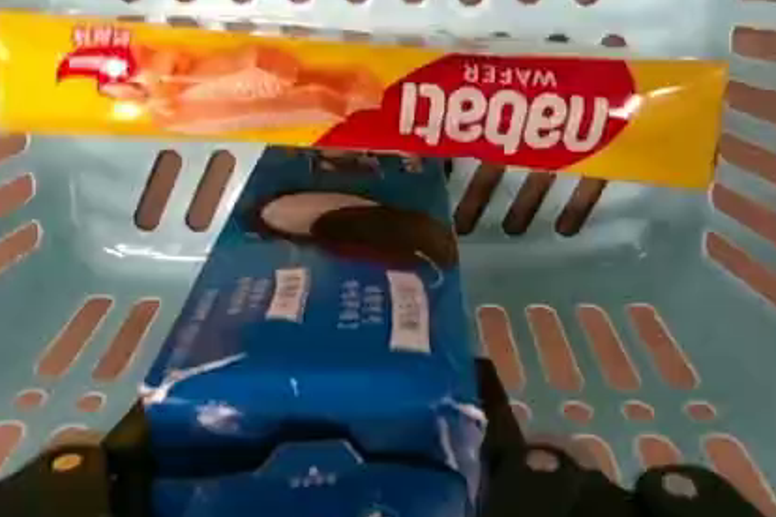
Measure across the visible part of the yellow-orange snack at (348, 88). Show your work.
Real size ~ 2.6 cm
Edges: (345, 147), (352, 44)
Size in the image = sqrt((352 - 345)**2 + (147 - 44)**2) = 103 px
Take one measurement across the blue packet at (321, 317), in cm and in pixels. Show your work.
Real size ~ 5.1 cm
Edges: (183, 309), (468, 326)
Size in the image = sqrt((468 - 183)**2 + (326 - 309)**2) = 286 px
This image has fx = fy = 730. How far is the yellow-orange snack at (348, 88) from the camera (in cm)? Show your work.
Depth = focal length * real size / size in the image = 730 * 2.6 / 103 = 18.4 cm
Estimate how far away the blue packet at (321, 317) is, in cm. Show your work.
Depth = focal length * real size / size in the image = 730 * 5.1 / 286 = 13.0 cm
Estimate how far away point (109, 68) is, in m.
0.185
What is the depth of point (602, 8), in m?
0.276
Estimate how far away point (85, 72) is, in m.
0.185
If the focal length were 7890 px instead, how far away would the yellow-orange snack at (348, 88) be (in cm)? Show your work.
Depth = focal length * real size / size in the image = 7890 * 2.6 / 103 = 199.2 cm
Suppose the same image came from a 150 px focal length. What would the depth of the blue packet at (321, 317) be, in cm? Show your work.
Depth = focal length * real size / size in the image = 150 * 5.1 / 286 = 2.7 cm
